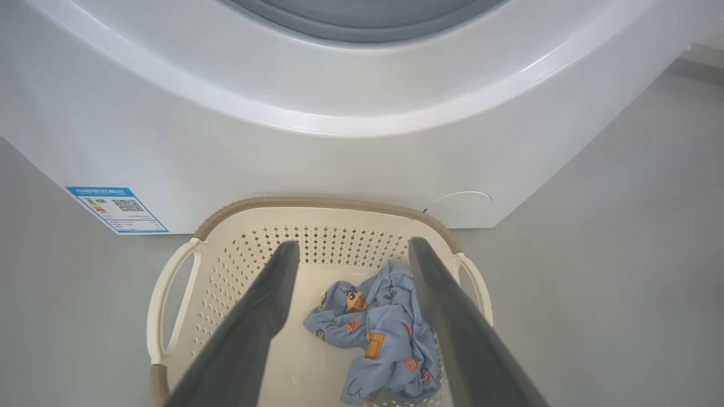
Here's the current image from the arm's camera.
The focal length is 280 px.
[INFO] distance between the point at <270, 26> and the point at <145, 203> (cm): 26.1
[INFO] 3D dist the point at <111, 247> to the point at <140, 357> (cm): 16.3
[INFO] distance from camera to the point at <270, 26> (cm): 19.1
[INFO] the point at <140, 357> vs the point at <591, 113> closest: point at <591, 113>
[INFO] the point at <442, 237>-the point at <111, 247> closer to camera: point at <442, 237>
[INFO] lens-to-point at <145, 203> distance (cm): 31.8
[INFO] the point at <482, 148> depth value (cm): 30.2
